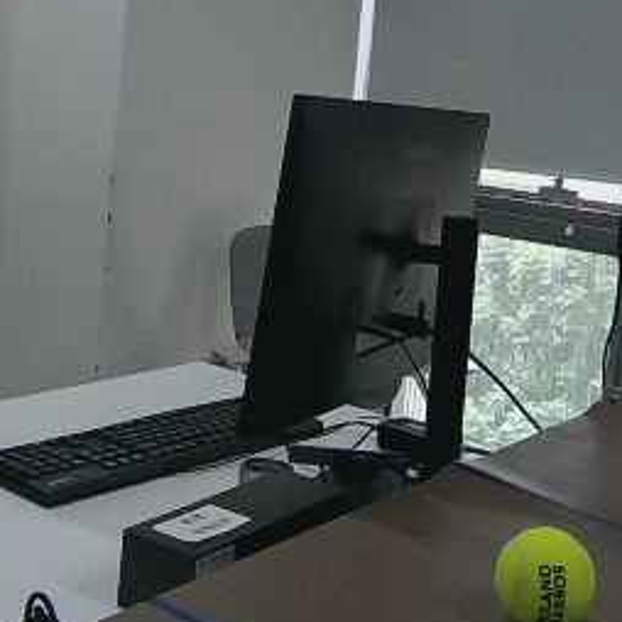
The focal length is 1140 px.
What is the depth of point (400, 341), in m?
1.284
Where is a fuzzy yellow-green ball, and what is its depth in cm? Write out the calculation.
Pixel: (544, 576)
Opposite edges: (495, 579), (593, 579)
Size in pixels = 593 - 495 = 98 px
True size: about 6.6 cm
Distance = focal length * true size / size in pixels = 1140 * 6.6 / 98 = 76.8 cm
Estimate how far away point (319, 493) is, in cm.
110.3
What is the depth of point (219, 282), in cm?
270.7
